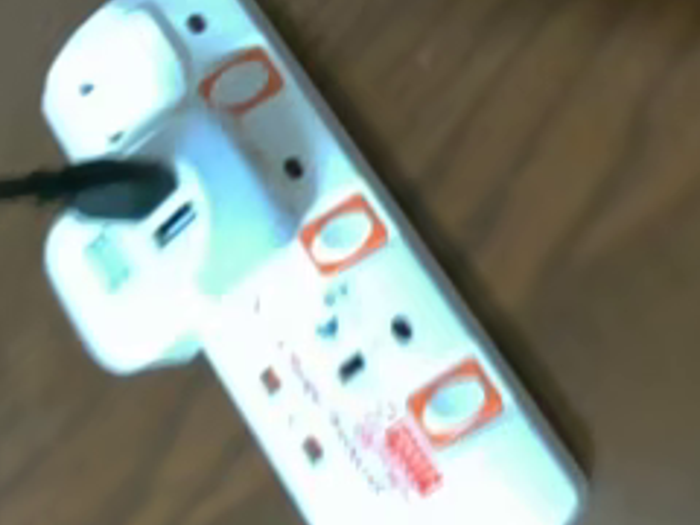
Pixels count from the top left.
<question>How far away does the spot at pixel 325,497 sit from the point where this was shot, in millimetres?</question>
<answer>252</answer>
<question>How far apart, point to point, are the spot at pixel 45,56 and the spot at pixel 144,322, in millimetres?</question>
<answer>135</answer>
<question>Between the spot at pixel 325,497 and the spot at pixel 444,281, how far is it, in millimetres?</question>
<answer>67</answer>
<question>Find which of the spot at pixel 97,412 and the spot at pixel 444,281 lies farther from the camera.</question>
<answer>spot at pixel 97,412</answer>
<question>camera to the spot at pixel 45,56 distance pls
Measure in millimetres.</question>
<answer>332</answer>
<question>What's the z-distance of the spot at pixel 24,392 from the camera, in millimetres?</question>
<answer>328</answer>
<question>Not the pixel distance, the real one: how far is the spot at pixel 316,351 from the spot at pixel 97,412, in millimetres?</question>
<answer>102</answer>
